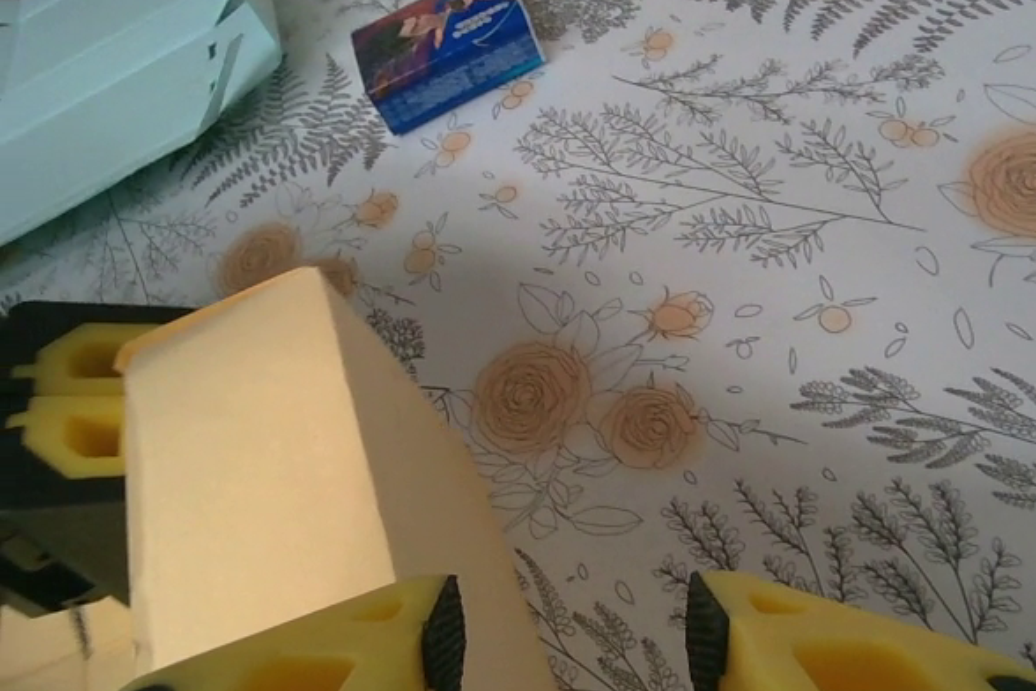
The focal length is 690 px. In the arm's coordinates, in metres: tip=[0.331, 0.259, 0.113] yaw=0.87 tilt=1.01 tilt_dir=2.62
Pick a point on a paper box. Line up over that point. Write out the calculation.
Paper box: at (265, 450)
Spot straight below the gripper: (683, 675)
Error right in the picture ≈ -0.052 m
Error up in the picture ≈ 0.027 m
Picture right, in the arm's axes = (cos(yaw), sin(yaw)) = (cos(0.87), sin(0.87)) = (0.645, 0.764)
Picture up, in the arm's axes = (-sin(yaw), cos(yaw)) = (-0.764, 0.645)
Move = error right · picture right + error up · picture up = -0.052 · (0.645, 0.764) + 0.027 · (-0.764, 0.645) = (-0.054, -0.022) m
New position = tip + move = (0.331, 0.259) + (-0.054, -0.022) = (0.277, 0.237) m
Distance to move = √((-0.054)² + (-0.022)²) = 0.058 m
Lined up already (within 0.02 m)? 0.058 ≥ 0.02, so no
